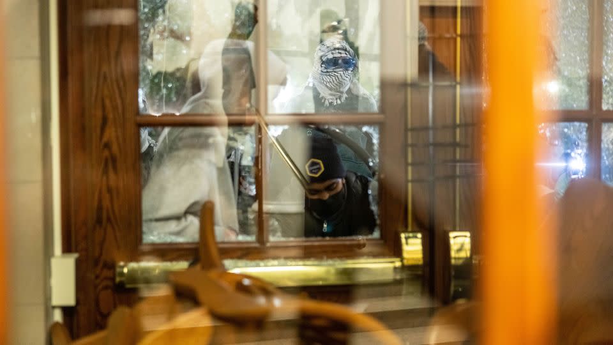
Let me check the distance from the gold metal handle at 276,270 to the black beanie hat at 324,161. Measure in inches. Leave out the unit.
16.3
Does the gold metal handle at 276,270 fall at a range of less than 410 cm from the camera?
yes
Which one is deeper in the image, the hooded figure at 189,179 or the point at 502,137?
hooded figure at 189,179
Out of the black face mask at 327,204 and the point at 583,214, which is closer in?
point at 583,214
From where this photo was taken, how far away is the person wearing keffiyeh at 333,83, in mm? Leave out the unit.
3171
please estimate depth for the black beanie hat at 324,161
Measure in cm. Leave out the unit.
317.3
